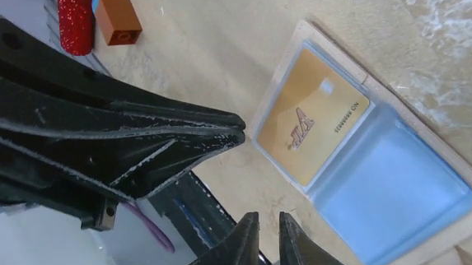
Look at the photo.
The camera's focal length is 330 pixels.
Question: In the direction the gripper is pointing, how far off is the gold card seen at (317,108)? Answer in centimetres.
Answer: 9

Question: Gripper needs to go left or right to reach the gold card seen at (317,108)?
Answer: right

